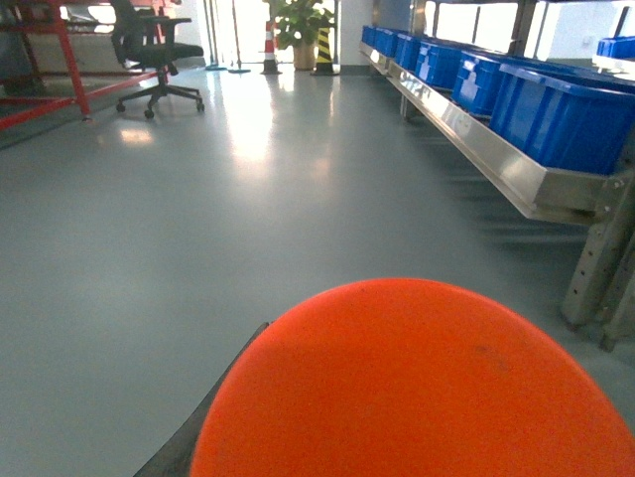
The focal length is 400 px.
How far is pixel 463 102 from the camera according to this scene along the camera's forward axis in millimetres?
1346

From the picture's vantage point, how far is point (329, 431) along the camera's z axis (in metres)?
0.07

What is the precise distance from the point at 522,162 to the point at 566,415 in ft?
2.95

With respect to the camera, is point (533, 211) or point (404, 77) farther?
point (404, 77)

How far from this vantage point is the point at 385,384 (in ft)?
0.25

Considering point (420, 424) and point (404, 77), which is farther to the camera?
point (404, 77)

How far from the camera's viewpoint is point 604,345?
34.62 inches

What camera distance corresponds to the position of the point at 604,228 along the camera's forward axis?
0.80 meters

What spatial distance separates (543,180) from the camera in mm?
779

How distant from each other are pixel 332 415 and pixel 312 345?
0.02m

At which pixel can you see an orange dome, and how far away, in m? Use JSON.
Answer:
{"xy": [417, 388], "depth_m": 0.076}

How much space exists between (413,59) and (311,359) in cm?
218.7

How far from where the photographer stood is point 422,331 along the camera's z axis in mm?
85

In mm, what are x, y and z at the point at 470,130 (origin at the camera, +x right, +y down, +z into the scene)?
(421, -333, 1142)

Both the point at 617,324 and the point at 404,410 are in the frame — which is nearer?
the point at 404,410

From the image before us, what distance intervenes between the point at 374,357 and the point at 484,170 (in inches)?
42.21

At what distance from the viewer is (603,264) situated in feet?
2.72

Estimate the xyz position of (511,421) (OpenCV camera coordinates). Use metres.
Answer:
(0.034, 0.032, 0.071)
